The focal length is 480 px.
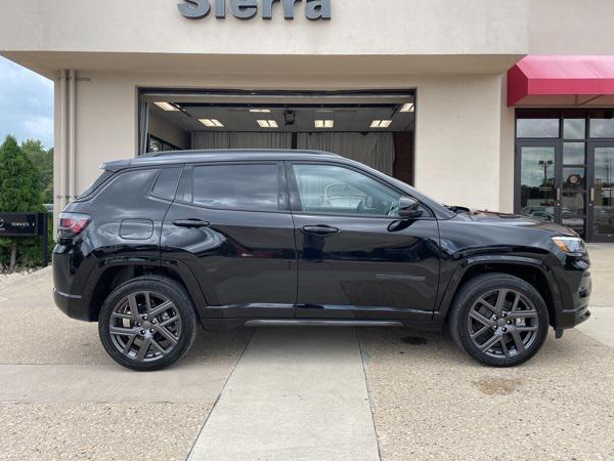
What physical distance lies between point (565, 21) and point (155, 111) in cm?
1143

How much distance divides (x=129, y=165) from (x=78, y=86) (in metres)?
7.16

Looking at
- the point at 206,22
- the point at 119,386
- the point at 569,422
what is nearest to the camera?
the point at 569,422

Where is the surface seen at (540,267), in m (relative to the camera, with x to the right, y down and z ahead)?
(1.98, 0.32, 4.02)

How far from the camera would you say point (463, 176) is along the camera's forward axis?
9977 mm

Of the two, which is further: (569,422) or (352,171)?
(352,171)

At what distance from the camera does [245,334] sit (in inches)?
201

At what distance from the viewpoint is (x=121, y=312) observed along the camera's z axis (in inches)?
158

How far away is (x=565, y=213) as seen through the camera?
12779 millimetres

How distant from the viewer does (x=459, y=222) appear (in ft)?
13.3

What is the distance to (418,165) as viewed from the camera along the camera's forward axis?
10005mm

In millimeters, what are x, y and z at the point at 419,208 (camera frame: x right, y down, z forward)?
(959, -188, 4063)

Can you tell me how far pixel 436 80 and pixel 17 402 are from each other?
30.3 feet

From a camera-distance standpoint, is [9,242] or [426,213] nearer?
[426,213]

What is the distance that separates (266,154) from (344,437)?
7.94ft

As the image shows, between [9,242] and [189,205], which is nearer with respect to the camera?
[189,205]

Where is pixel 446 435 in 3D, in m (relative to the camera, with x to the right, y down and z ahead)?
(0.88, 1.29, 3.01)

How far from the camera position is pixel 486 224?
4.07 m

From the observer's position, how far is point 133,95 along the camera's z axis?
33.2ft

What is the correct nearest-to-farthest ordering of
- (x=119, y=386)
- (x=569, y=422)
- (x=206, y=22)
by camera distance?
(x=569, y=422) → (x=119, y=386) → (x=206, y=22)

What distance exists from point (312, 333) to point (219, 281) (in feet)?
4.93

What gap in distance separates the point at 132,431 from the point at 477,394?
8.03ft

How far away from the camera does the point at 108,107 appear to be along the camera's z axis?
1015cm
